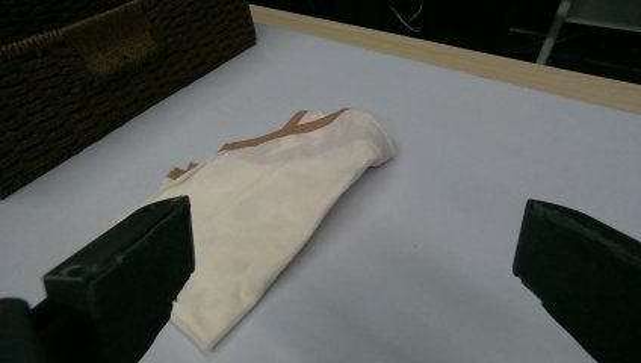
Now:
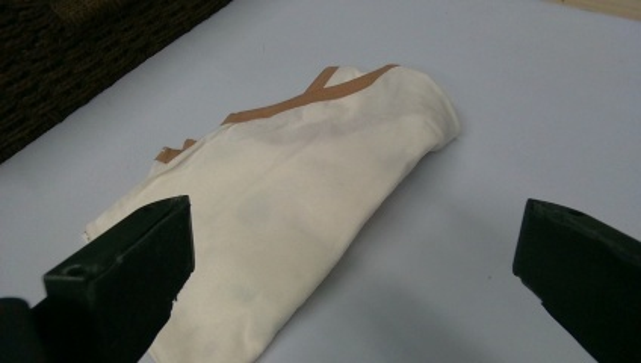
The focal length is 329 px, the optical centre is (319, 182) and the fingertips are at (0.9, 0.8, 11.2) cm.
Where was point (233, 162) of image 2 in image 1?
[229, 177]
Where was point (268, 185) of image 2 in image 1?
[256, 191]
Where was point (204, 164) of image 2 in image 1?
[205, 179]
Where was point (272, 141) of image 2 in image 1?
[259, 161]
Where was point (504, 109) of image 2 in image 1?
[426, 139]
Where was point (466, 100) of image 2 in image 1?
[399, 133]
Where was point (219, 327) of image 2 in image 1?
[222, 289]
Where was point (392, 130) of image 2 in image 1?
[346, 151]
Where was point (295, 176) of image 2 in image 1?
[277, 184]
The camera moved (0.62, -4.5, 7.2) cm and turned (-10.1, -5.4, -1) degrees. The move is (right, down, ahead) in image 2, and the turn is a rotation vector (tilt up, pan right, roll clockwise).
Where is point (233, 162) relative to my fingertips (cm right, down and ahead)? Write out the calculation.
Same point in image 1: (229, 177)
Lens distortion: small
Corrected for the turn = (229, 177) rotated by (10.1, 5.4, 1) degrees = (261, 118)
Disparity in y = 118 - 162 = -44 px
Pixels from centre = 118 - 182 = -64 px
Depth = (focal length · move down - pixels from centre · move ahead) / disparity = (329 · (-4.5) - (-64) · 7.2) / (-44) = (-1480.5 - (-460.8)) / (-44) = -1019.7 / (-44) = 23.2 cm
Right of the camera = (x - centre x) · depth / focal length = (233 - 319) · 23.2 / 329 = -6.1 cm
Down from the camera = (y - centre y) · depth / focal length = (162 - 182) · 23.2 / 329 = -1.4 cm
Offset = (right, down, depth) - fingertips = (-6.1, -1.4, 23.2) - (0.9, 0.8, 11.2) = (-7.0, -2.2, 12.0) cm
Between the fingers? no
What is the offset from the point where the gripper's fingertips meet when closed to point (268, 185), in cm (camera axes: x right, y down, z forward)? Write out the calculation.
Same point in image 1: (256, 191)
Lens distortion: small
Corrected for the turn = (256, 191) rotated by (10.1, 5.4, 1) degrees = (288, 132)
Disparity in y = 132 - 185 = -53 px
Pixels from centre = 132 - 182 = -50 px
Depth = (focal length · move down - pixels from centre · move ahead) / disparity = (329 · (-4.5) - (-50) · 7.2) / (-53) = (-1480.5 - (-360)) / (-53) = -1120.5 / (-53) = 21.1 cm
Right of the camera = (x - centre x) · depth / focal length = (268 - 319) · 21.1 / 329 = -3.3 cm
Down from the camera = (y - centre y) · depth / focal length = (185 - 182) · 21.1 / 329 = 0.2 cm
Offset = (right, down, depth) - fingertips = (-3.3, 0.2, 21.1) - (0.9, 0.8, 11.2) = (-4.2, -0.6, 9.9) cm
Between the fingers? no
